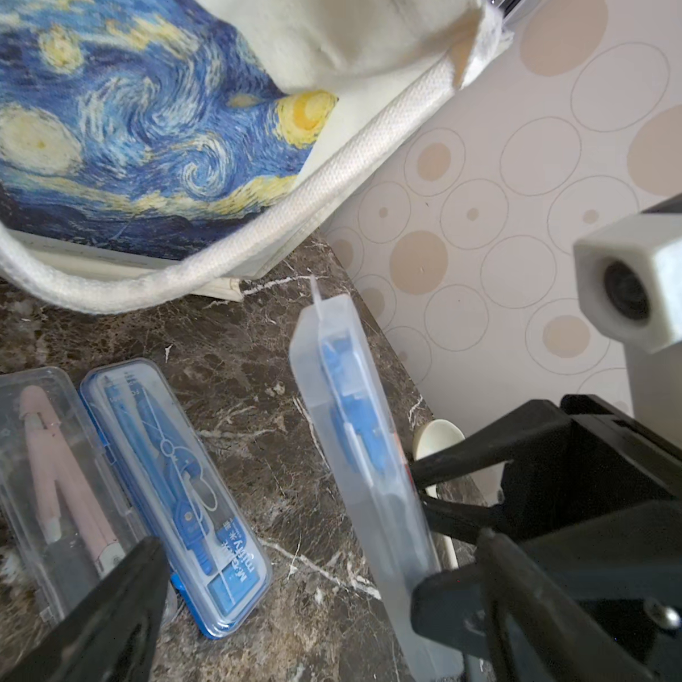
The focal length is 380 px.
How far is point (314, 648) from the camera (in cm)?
24.2
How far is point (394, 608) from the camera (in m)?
0.117
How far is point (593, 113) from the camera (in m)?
0.523
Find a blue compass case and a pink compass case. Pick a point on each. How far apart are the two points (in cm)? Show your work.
Blue compass case: at (181, 495), depth ≈ 22.0 cm
Pink compass case: at (45, 472), depth ≈ 18.4 cm
Difference across the image ≈ 5.8 cm
Depth difference = 22.0 - 18.4 = 3.6 cm
Straight-line distance = √(difference across the image² + depth difference²) = √(5.8² + 3.6²) = 6.8 cm
